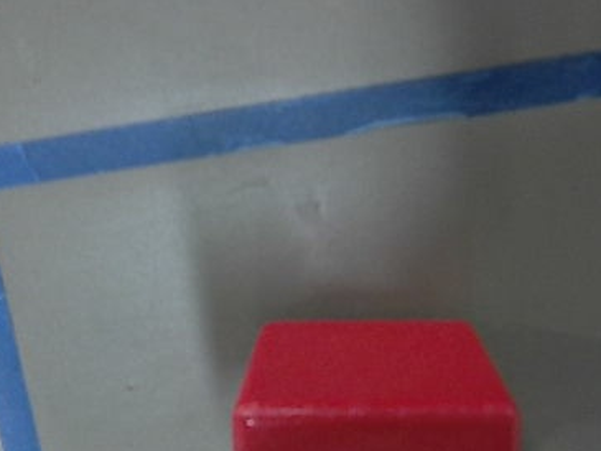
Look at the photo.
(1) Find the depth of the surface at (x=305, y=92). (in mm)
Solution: 181 millimeters
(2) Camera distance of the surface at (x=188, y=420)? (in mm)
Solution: 200 millimeters
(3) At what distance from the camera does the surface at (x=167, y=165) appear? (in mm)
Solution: 185 millimeters
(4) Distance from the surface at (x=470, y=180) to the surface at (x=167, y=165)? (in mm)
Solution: 73 millimeters
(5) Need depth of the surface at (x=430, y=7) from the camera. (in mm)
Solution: 178 millimeters
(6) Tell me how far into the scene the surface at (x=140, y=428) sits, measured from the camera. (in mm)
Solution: 201 millimeters
